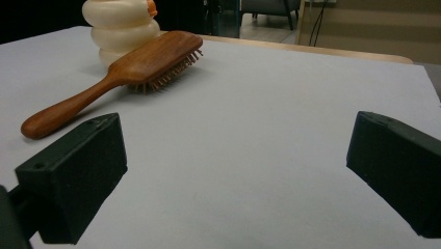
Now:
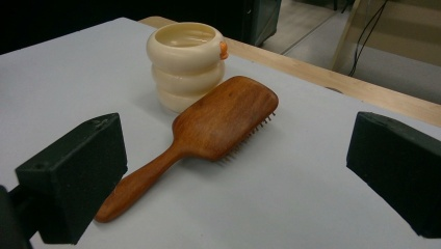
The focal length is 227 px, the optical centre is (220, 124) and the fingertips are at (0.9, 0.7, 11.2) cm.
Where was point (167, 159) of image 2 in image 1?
[99, 86]
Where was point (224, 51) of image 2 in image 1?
[151, 7]
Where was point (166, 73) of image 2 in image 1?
[102, 29]
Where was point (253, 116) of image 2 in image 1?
[178, 49]
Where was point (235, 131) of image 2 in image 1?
[161, 60]
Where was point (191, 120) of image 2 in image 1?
[123, 59]
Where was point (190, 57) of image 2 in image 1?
[120, 10]
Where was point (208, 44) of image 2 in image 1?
[137, 0]
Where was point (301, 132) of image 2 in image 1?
[230, 71]
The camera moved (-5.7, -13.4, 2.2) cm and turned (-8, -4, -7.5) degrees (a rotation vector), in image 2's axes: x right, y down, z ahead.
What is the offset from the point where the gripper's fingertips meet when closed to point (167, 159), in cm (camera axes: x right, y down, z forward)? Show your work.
In image 1: (99, 86)
Lens distortion: small
With the camera's turn undone = (99, 86) rotated by (8, 4, 7.5) degrees = (122, 40)
Parallax in y = 40 − 159 = -119 px
Pixels from centre = 40 − 124 = -84 px
Depth = (focal length × move down − pixels from centre × move ahead) / parallax = (227 × (-13.4) − (-84) × 2.2) / (-119) = (-3041.8 − (-184.8)) / (-119) = -2857 / (-119) = 24.0 cm
Right of the camera = (x − centre x) × depth / focal length = (167 − 220) × 24.0 / 227 = -5.6 cm
Down from the camera = (y − centre y) × depth / focal length = (159 − 124) × 24.0 / 227 = 3.7 cm
From the fingertips = (right, down, depth) − fingertips = (-5.6, 3.7, 24.0) − (0.9, 0.7, 11.2) = (-6.5, 3.0, 12.8) cm
Would the fingertips close on that exact spot? no
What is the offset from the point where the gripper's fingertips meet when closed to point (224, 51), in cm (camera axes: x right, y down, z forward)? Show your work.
In image 1: (151, 7)
Lens distortion: small
With the camera's turn undone = (151, 7) rotated by (8, 4, 7.5) degrees = (182, -42)
Parallax in y = -42 − 51 = -93 px
Pixels from centre = -42 − 124 = -166 px
Depth = (focal length × move down − pixels from centre × move ahead) / parallax = (227 × (-13.4) − (-166) × 2.2) / (-93) = (-3041.8 − (-365.2)) / (-93) = -2676.6 / (-93) = 28.8 cm
Right of the camera = (x − centre x) × depth / focal length = (224 − 220) × 28.8 / 227 = 0.5 cm
Down from the camera = (y − centre y) × depth / focal length = (51 − 124) × 28.8 / 227 = -9.3 cm
From the fingertips = (right, down, depth) − fingertips = (0.5, -9.3, 28.8) − (0.9, 0.7, 11.2) = (-0.4, -10.0, 17.6) cm
Would the fingertips close on that exact spot? no
